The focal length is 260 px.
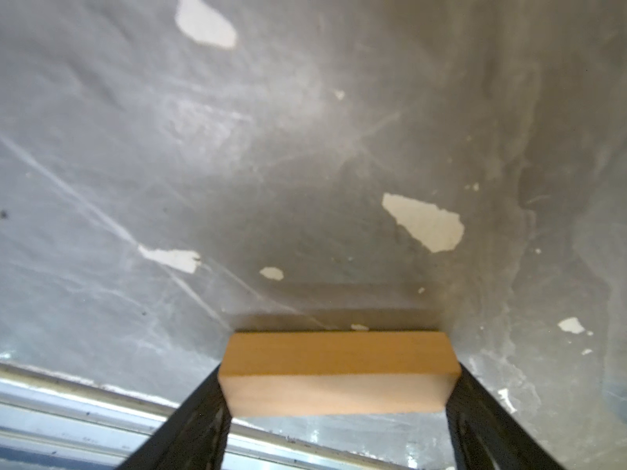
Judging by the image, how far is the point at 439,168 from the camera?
6.3 cm

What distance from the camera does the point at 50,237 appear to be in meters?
0.08

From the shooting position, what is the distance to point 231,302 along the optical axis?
0.09m

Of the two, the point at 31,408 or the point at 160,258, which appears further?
the point at 31,408

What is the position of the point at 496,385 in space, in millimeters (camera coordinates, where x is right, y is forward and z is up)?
(84, 115, -64)

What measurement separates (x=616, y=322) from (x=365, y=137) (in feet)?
0.40

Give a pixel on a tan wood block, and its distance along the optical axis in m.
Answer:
[337, 373], 0.080 m

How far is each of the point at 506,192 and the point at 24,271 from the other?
0.14 metres

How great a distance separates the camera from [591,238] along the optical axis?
7.2cm

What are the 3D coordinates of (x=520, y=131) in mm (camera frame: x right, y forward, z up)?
(48, 57, 23)

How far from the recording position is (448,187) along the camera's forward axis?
6.5cm

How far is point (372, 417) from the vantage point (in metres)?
0.13

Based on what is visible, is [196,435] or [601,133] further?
[196,435]

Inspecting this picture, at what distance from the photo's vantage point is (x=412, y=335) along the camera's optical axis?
0.09m

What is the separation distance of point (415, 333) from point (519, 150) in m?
0.06

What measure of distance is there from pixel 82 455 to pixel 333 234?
0.17 m

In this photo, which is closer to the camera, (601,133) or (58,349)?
(601,133)

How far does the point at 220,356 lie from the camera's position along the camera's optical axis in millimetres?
104
